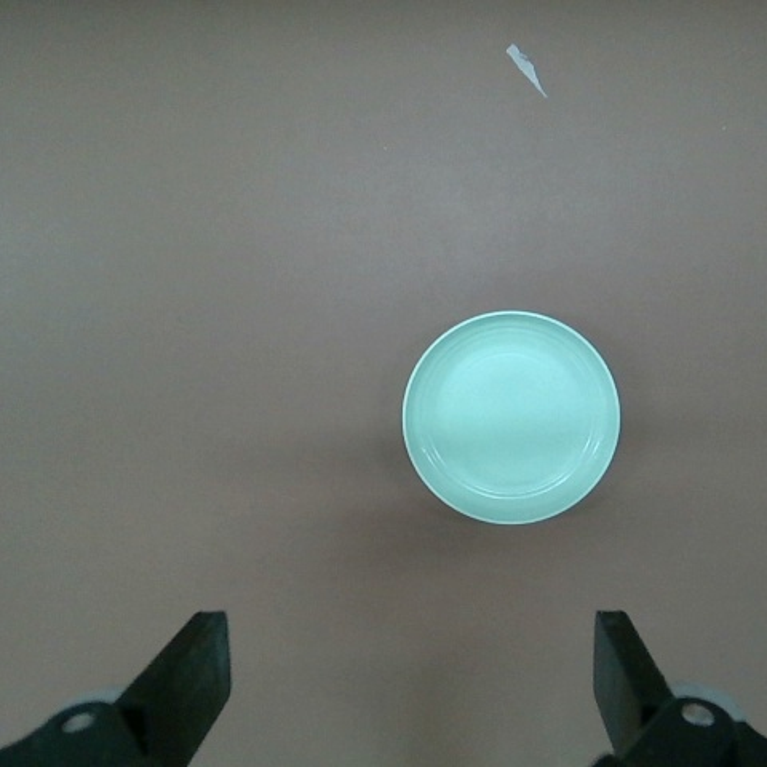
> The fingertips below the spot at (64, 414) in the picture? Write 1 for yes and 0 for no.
1
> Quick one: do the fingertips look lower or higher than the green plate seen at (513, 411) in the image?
lower
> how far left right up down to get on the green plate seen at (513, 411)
67 mm to the right and 6 mm up
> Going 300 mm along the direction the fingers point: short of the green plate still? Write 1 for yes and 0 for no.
1
